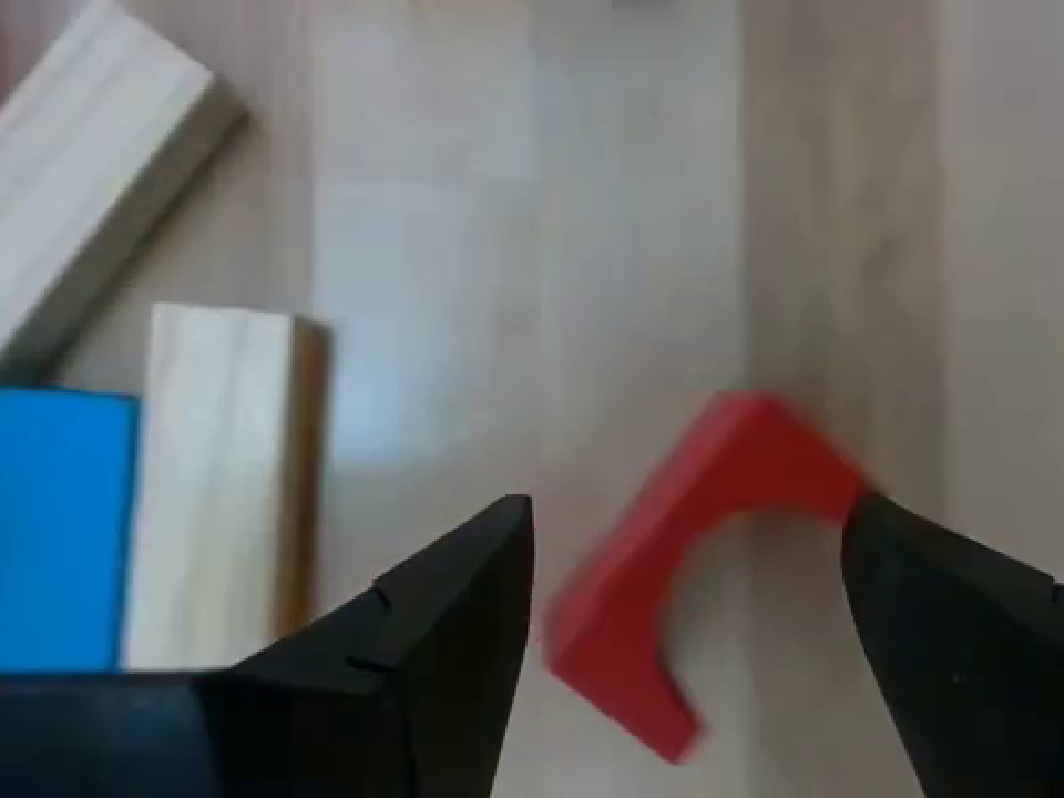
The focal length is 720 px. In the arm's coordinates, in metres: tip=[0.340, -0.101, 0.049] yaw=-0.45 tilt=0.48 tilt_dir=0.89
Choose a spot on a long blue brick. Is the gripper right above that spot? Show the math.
Long blue brick: at (43, 608)
Where the gripper would land: (659, 524)
Gap right in the image ≈ -0.107 m
Gap up in the image ≈ -0.014 m
Image right, in the arm's axes = (cos(yaw), sin(yaw)) = (cos(-0.45), sin(-0.45)) = (0.900, -0.435)
Image up, in the arm's axes = (-sin(yaw), cos(yaw)) = (0.435, 0.900)
Move = gap right × image right + gap up × image up = -0.107 × (0.900, -0.435) + (-0.014) × (0.435, 0.900) = (-0.102, 0.034) m
Target = tip + move = (0.340, -0.101) + (-0.102, 0.034) = (0.238, -0.067) m
Length of the move = √((-0.102)² + 0.034²) = 0.108 m
Lined up (within 0.02 m)? 0.108 ≥ 0.02, so no
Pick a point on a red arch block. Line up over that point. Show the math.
Red arch block: at (752, 462)
Where the gripper would land: (659, 524)
Gap right in the image ≈ 0.018 m
Gap up in the image ≈ 0.012 m
Image right, in the arm's axes = (cos(yaw), sin(yaw)) = (cos(-0.45), sin(-0.45)) = (0.900, -0.435)
Image up, in the arm's axes = (-sin(yaw), cos(yaw)) = (0.435, 0.900)
Move = gap right × image right + gap up × image up = 0.018 × (0.900, -0.435) + 0.012 × (0.435, 0.900) = (0.021, 0.003) m
Target = tip + move = (0.340, -0.101) + (0.021, 0.003) = (0.361, -0.098) m
Length of the move = √(0.021² + 0.003²) = 0.021 m
Lined up before the move (within 0.02 m)? 0.021 ≥ 0.02, so no
